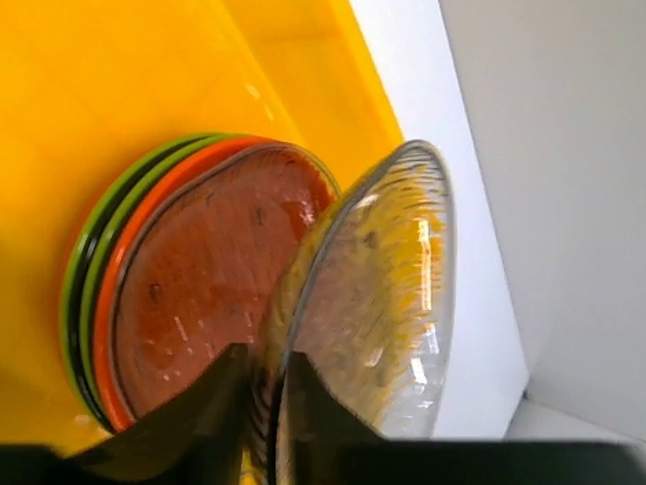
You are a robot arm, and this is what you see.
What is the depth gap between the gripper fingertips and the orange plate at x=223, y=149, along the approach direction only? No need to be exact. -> About 9 centimeters.
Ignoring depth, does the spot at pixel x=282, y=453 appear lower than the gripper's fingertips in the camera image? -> Yes.
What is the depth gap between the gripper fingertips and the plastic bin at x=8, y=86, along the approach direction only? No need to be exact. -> About 10 centimeters.
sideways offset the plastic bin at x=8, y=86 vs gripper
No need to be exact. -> 9 centimeters to the left, more or less.
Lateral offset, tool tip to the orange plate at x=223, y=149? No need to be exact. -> 2 centimeters to the left.
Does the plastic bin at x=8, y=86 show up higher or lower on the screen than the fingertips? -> In the picture, the plastic bin at x=8, y=86 appears higher than the fingertips.
